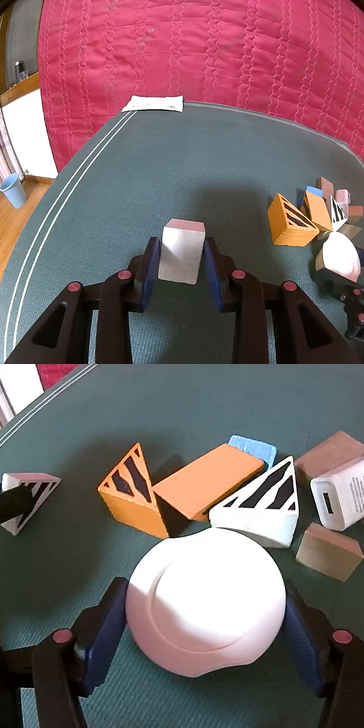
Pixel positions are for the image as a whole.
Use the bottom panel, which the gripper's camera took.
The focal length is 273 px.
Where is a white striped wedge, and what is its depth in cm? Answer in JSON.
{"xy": [264, 507], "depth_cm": 12.1}
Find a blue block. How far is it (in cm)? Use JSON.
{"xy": [252, 447], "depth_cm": 15.4}
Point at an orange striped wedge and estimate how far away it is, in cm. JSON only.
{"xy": [134, 494], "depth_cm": 13.6}
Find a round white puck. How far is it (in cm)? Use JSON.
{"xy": [207, 604], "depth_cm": 10.5}
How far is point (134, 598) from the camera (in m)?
0.107
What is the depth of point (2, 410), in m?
1.440
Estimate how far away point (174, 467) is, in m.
0.189
